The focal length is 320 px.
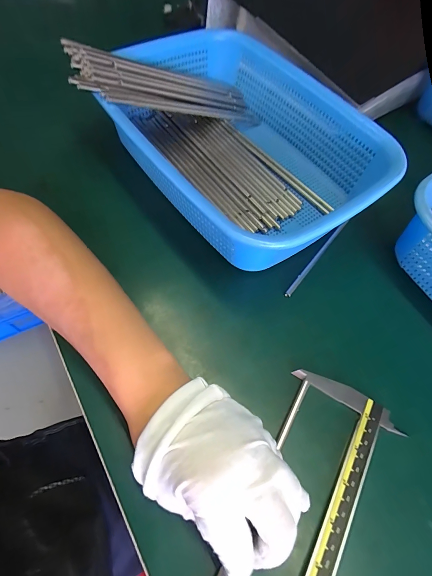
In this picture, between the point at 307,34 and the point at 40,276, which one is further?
the point at 307,34

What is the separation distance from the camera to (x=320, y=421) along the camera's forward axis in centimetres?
24.2

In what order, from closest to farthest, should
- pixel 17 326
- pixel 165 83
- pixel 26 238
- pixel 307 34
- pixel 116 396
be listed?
1. pixel 116 396
2. pixel 26 238
3. pixel 165 83
4. pixel 307 34
5. pixel 17 326

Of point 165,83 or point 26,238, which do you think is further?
point 165,83

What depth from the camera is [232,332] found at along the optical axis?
0.273 metres

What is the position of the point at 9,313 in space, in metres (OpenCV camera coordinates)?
(-0.529, 0.066, 0.810)

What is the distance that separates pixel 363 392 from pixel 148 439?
17.3cm

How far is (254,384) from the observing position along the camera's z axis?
25.2 cm

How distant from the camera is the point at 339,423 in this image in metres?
0.242

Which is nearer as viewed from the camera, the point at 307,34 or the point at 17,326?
the point at 307,34

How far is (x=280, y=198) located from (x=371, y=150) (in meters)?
0.097

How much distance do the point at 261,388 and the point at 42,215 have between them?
0.217 m

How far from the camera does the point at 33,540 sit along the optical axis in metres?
0.278

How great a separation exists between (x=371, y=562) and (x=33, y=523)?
0.942 feet

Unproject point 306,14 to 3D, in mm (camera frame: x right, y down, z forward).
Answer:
(134, -407, 469)

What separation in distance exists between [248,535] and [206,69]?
46.6 centimetres

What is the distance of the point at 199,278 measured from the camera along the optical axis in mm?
292

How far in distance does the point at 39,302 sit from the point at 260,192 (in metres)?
0.241

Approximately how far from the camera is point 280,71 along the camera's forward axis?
0.359 m

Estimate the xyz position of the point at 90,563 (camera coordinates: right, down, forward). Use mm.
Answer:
(-108, 237, 271)

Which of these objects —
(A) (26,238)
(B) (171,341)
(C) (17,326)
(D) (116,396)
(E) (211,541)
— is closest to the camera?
(E) (211,541)

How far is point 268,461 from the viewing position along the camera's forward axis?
0.598 ft

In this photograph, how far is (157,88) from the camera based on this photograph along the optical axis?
0.319 metres
